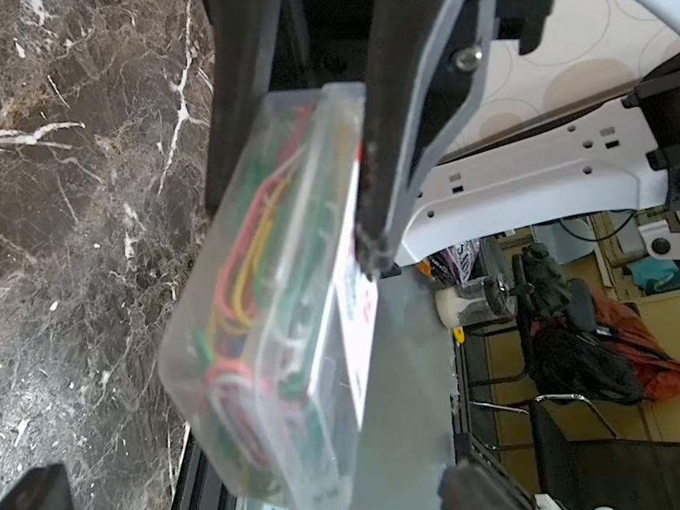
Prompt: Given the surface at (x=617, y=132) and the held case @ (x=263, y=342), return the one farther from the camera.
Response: the surface at (x=617, y=132)

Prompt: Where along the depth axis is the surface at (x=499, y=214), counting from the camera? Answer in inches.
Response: 17.3 inches

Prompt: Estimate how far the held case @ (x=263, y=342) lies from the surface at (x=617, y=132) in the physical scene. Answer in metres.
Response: 0.408 metres

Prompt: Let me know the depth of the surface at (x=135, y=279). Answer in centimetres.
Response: 40.1 centimetres

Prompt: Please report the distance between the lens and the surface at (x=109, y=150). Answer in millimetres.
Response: 407 millimetres

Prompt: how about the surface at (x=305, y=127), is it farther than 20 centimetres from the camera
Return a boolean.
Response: false

